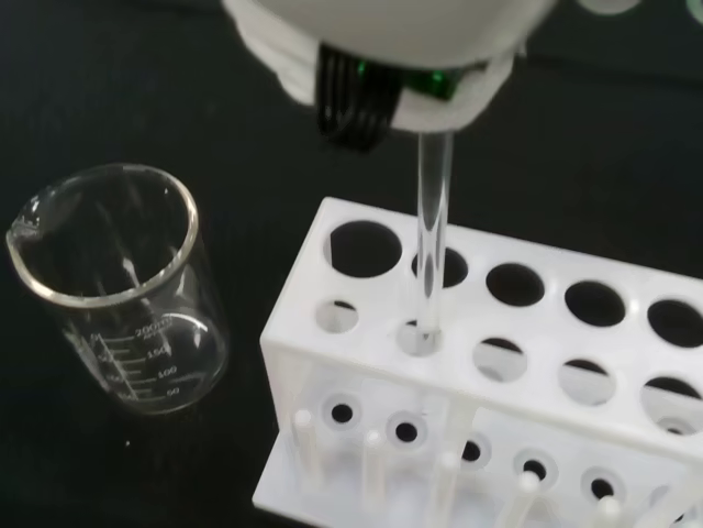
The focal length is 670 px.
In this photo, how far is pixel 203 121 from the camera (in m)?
0.43

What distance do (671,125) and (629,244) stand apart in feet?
0.34

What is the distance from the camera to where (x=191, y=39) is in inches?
18.82

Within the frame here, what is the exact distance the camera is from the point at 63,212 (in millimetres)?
273

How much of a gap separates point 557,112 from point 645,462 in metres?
0.23

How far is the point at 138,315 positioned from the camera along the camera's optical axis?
246mm

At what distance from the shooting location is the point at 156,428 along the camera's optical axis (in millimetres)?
306

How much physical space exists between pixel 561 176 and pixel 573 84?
0.09 m

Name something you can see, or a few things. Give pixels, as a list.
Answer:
- clear glass rod (431, 237)

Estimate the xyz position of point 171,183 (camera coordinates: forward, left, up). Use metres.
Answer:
(0.266, 0.072, 0.032)

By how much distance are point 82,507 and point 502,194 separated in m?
0.27

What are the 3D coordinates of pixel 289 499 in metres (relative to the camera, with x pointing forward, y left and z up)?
(0.283, 0.027, -0.099)

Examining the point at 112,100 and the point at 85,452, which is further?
the point at 112,100

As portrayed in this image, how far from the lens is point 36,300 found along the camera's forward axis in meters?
0.35

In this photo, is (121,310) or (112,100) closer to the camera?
(121,310)

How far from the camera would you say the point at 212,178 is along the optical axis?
398 mm

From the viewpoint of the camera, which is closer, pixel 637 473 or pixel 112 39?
pixel 637 473

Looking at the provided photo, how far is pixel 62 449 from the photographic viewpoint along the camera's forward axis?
300 millimetres
